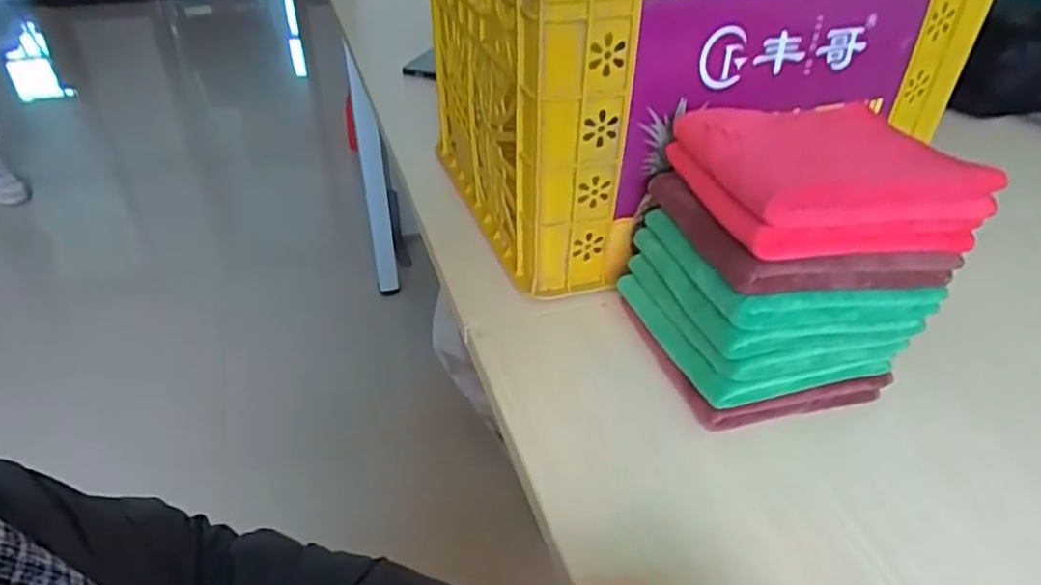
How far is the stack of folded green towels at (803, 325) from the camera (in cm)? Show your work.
Opposite edges: (618, 287), (893, 363)
Real span ~ 24.1 cm
Apparent span = sqrt((893 - 618)**2 + (363 - 287)**2) = 285 px
Focal length ~ 700 px
Distance = focal length * real span / apparent span = 700 * 24.1 / 285 = 59.2 cm
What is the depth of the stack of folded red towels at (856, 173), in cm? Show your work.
Opposite edges: (687, 186), (1007, 177)
Real span ~ 24.2 cm
Apparent span = sqrt((1007 - 687)**2 + (186 - 177)**2) = 320 px
Distance = focal length * real span / apparent span = 700 * 24.2 / 320 = 52.9 cm
